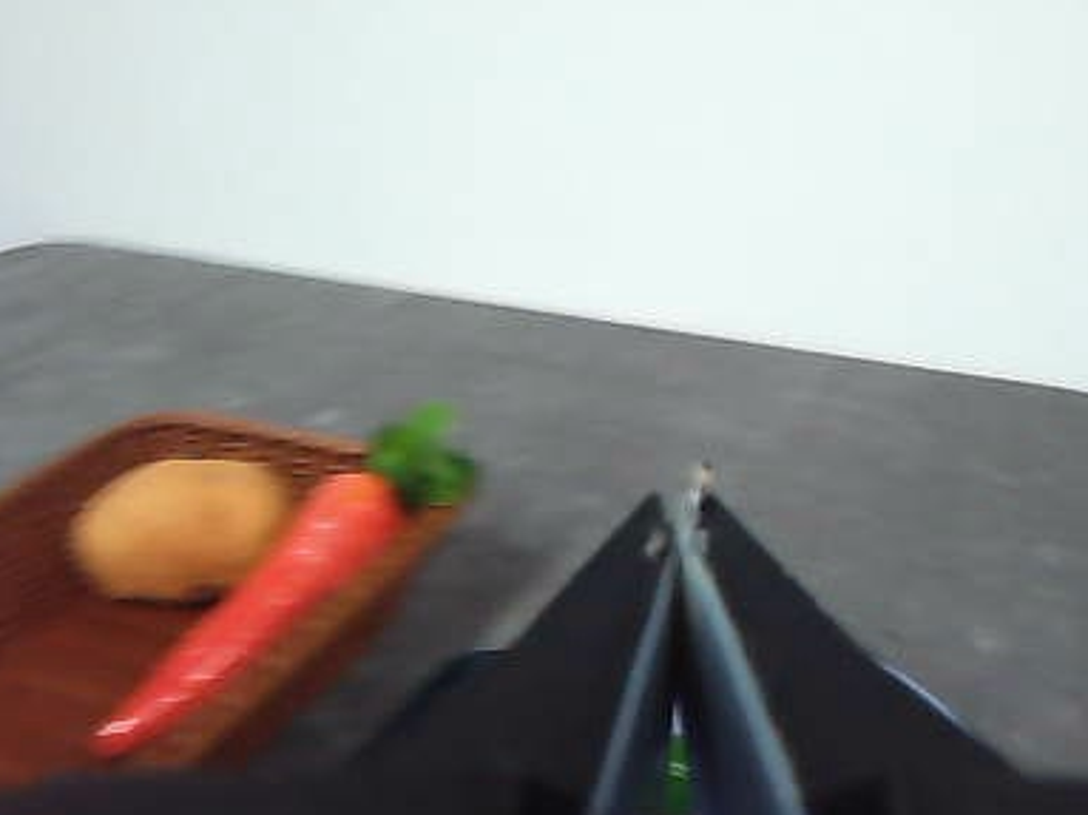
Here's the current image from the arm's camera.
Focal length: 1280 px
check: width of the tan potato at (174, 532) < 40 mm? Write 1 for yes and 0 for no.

0

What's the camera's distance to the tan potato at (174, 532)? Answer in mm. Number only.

541

